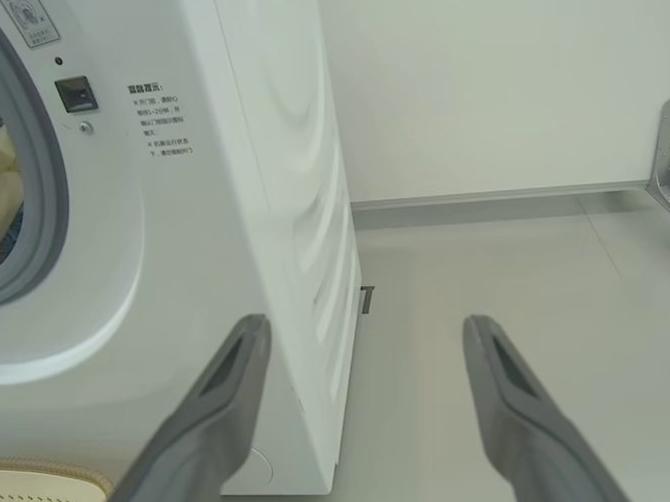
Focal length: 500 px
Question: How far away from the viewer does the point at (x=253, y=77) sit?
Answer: Roughly 0.348 m.

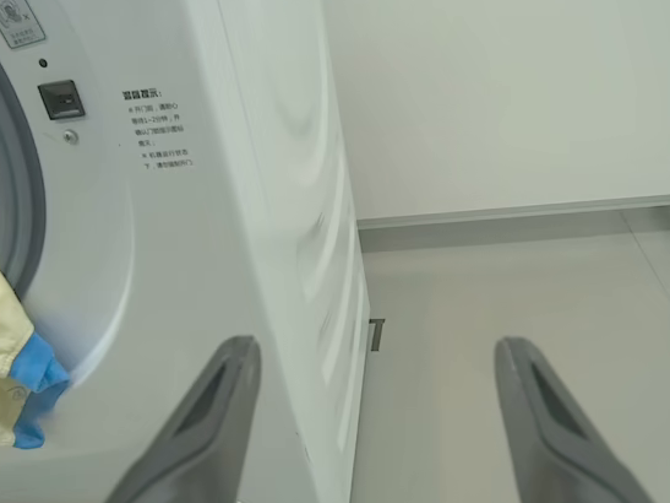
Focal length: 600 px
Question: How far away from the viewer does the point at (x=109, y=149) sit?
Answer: Roughly 0.325 m.

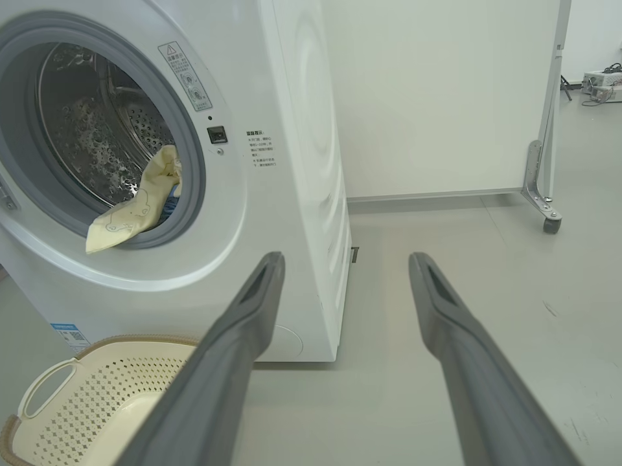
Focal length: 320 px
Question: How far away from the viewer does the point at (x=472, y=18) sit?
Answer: Roughly 0.704 m.

